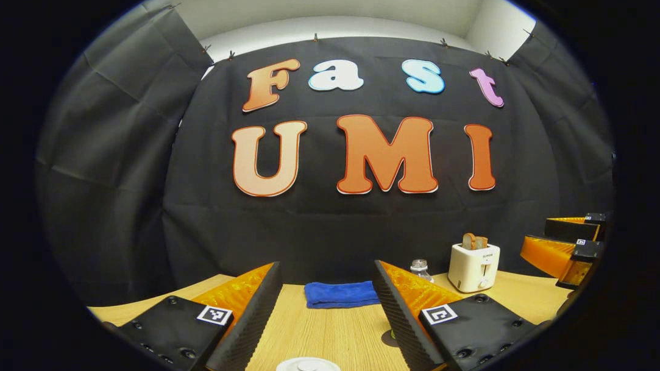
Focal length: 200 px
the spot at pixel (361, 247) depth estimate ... 0.676m
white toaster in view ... Y
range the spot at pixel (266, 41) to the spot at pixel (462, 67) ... 1.173m
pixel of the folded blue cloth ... (342, 294)
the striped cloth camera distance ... No striped cloth in view
